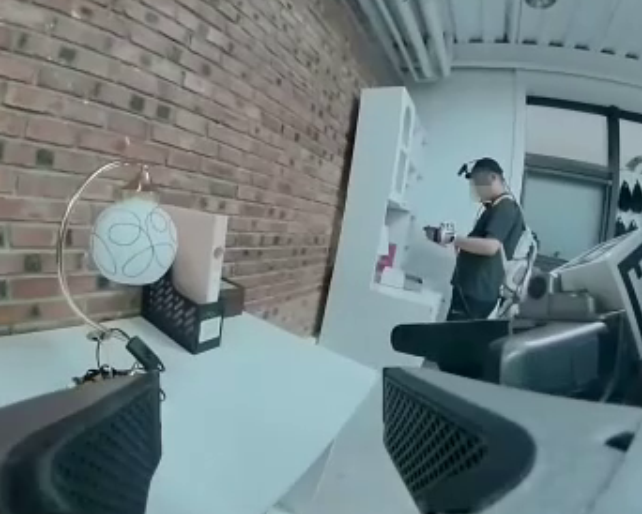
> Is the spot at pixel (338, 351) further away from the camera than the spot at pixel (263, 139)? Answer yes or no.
Yes.
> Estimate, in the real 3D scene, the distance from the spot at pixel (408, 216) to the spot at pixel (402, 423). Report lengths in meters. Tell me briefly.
About 2.202 m.
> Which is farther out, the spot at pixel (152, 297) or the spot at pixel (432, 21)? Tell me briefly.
The more distant is the spot at pixel (432, 21).
